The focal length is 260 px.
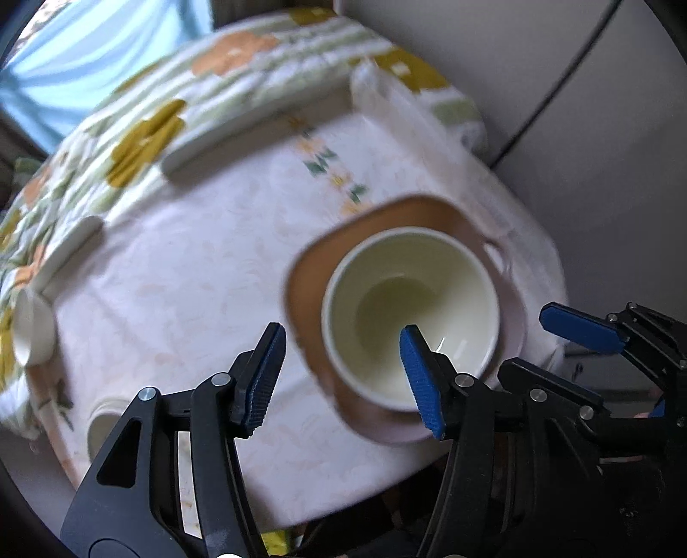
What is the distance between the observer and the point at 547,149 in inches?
19.66

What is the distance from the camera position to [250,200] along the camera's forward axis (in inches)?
9.91

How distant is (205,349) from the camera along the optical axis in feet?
0.69

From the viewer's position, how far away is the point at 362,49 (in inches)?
25.29

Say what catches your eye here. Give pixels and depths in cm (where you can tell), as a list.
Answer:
- pale cream tablecloth (180, 279): 22.7 cm
- white cup-like dish (31, 330)

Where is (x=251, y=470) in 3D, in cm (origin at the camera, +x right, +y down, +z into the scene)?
(-8.2, 18.5, 17.3)

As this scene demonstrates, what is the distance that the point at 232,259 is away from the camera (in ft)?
0.77

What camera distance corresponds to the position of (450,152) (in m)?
0.22

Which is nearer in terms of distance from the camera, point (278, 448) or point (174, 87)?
point (278, 448)

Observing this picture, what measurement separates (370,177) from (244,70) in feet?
2.28

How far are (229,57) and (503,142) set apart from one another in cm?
93.0

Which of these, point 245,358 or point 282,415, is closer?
point 245,358

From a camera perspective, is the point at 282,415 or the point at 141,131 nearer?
the point at 282,415

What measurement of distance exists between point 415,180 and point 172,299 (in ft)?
0.89

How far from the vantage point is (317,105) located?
28.4 cm

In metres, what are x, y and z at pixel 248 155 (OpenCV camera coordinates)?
(-0.106, -0.122, 0.266)

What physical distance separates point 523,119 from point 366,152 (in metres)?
0.60

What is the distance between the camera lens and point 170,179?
0.26 metres
